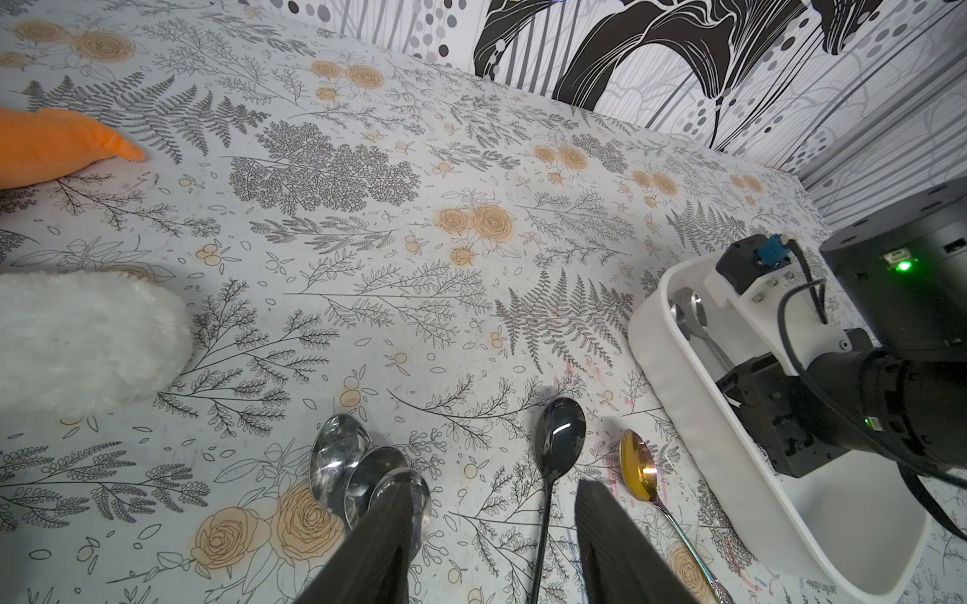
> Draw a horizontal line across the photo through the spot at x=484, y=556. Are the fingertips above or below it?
above
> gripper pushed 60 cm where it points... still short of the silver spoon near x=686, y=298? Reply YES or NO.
NO
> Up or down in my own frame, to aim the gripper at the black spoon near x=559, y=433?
down
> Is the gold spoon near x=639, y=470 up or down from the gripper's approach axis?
down
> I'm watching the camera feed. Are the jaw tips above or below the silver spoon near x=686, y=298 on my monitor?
below
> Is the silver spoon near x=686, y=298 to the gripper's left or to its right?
right
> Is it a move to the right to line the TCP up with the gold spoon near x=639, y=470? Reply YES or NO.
YES
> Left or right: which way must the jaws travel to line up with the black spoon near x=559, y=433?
right
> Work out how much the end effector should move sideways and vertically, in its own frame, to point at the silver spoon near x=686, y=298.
right by 20.4 cm and down by 6.6 cm
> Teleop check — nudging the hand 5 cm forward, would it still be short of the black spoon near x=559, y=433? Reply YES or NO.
YES
